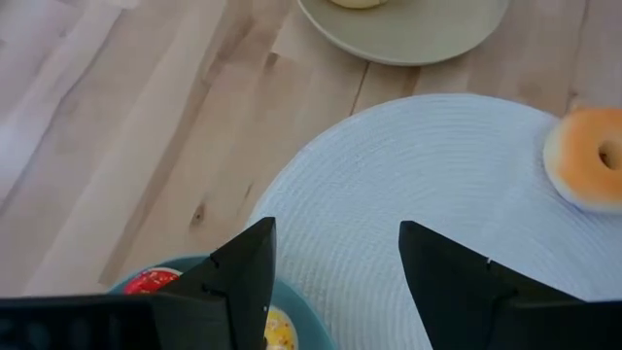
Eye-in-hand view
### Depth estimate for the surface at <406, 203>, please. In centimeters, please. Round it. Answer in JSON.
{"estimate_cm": 25}

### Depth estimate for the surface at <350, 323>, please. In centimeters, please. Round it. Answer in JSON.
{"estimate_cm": 22}

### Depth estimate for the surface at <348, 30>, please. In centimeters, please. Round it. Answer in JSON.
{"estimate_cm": 28}

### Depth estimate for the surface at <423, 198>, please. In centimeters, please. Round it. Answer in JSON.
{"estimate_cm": 25}

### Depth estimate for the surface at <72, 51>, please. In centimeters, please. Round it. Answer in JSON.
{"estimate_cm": 28}

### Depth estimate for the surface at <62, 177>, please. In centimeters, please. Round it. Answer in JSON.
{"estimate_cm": 25}

